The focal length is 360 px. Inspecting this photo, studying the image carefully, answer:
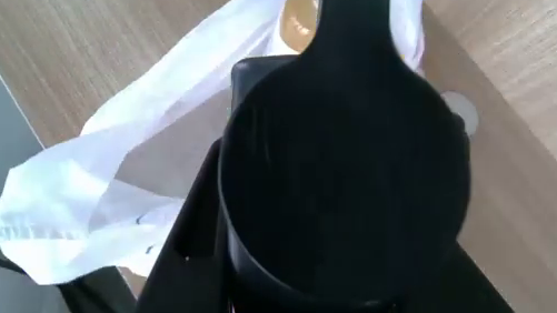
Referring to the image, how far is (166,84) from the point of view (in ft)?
0.89

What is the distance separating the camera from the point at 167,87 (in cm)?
27.1

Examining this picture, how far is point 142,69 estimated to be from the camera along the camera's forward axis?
327 millimetres

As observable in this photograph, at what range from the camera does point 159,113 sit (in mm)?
271
